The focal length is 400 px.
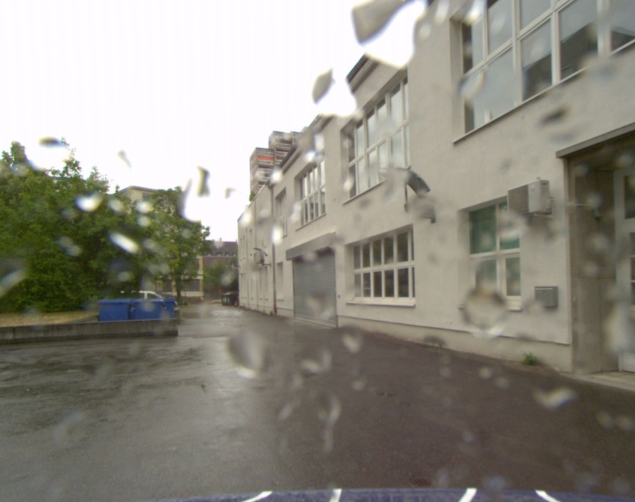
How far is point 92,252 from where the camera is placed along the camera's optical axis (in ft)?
68.0

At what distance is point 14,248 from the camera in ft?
65.2

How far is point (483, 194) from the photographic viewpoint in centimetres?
794

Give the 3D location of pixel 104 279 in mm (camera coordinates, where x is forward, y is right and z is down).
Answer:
(21652, -11200, 1578)

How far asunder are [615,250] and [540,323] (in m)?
1.60

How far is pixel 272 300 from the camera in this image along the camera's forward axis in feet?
86.3

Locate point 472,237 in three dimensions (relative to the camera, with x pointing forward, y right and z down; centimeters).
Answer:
(870, 344, -28)

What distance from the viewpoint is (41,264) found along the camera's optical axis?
19.0 m

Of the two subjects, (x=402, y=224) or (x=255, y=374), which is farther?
(x=402, y=224)

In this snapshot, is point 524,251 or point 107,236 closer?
point 524,251

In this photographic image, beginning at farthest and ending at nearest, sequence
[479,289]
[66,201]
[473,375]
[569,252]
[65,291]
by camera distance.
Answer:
[66,201]
[65,291]
[479,289]
[473,375]
[569,252]

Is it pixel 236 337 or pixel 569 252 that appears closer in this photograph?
pixel 569 252

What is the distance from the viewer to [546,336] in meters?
6.34

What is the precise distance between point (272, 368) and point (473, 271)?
16.0ft

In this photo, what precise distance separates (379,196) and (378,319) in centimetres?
377

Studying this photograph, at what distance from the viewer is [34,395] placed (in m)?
6.93

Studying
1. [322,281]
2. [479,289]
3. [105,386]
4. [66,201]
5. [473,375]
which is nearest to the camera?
[473,375]

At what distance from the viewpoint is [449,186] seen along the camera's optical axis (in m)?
8.93

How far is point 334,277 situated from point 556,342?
9.70 m

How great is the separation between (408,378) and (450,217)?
3.87 m

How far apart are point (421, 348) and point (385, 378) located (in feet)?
10.8

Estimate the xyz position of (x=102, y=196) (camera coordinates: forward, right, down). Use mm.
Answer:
(21032, -10738, -2610)

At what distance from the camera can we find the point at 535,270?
663 centimetres
